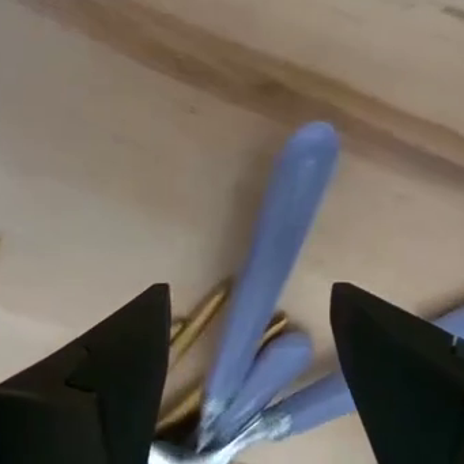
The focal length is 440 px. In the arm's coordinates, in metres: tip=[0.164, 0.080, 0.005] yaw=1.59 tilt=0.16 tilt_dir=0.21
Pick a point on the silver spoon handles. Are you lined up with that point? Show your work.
Silver spoon handles: at (246, 343)
Going straight down, the gripper lands at: (252, 266)
Error right in the image ≈ 0.000 m
Error up in the image ≈ -0.026 m
Image right, in the arm's axes = (cos(yaw), sin(yaw)) = (cos(1.59), sin(1.59)) = (-0.019, 1.000)
Image up, in the arm's axes = (-sin(yaw), cos(yaw)) = (-1.000, -0.019)
Move = error right · image right + error up · image up = 0.000 · (-0.019, 1.000) + (-0.026) · (-1.000, -0.019) = (0.026, 0.000) m
Goal = tip + move = (0.164, 0.080) + (0.026, 0.000) = (0.190, 0.080) m
Distance to move = √(0.026² + 0.000²) = 0.026 m
Lined up (within 0.02 m)? 0.026 ≥ 0.02, so no
